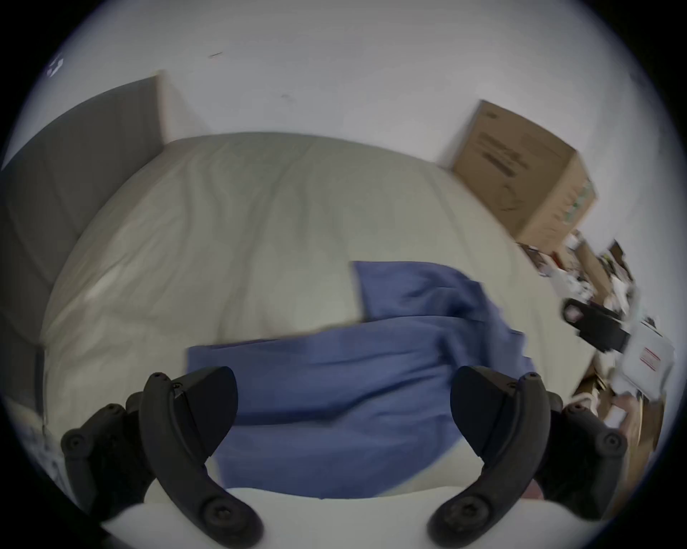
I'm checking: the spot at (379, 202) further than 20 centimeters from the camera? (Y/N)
Y

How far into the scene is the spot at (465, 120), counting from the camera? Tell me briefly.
Measured from the camera, the spot at (465, 120) is 73.7 centimeters away.

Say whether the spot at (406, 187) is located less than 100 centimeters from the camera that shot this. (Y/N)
Y

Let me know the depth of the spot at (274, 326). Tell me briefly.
In camera coordinates, the spot at (274, 326) has a depth of 24.5 centimeters.

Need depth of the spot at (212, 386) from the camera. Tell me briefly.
The estimated depth of the spot at (212, 386) from the camera is 6.5 centimeters.

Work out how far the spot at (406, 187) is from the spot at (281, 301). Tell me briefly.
The spot at (281, 301) lies at a distance from the spot at (406, 187) of about 53.6 centimeters.

